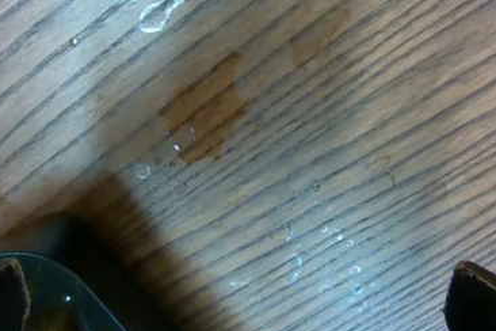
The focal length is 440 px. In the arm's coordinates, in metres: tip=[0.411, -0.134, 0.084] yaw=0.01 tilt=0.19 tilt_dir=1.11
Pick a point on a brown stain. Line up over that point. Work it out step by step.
Brown stain: at (206, 105)
Spot straight below the gripper: (216, 154)
Error right in the image ~ -0.004 m
Error up in the image ~ 0.020 m
Image right, in the arm's axes = (cos(yaw), sin(yaw)) = (cos(0.01), sin(0.01)) = (1.000, 0.010)
Image up, in the arm's axes = (-sin(yaw), cos(yaw)) = (-0.010, 1.000)
Move = error right * image right + error up * image up = -0.004 * (1.000, 0.010) + 0.020 * (-0.010, 1.000) = (-0.004, 0.020) m
New position = tip + move = (0.411, -0.134) + (-0.004, 0.020) = (0.407, -0.114) m
Distance to move = sqrt((-0.004)**2 + 0.020**2) = 0.02040 m
Already lined up (within 0.02 m)? 0.02040 >= 0.02, so no
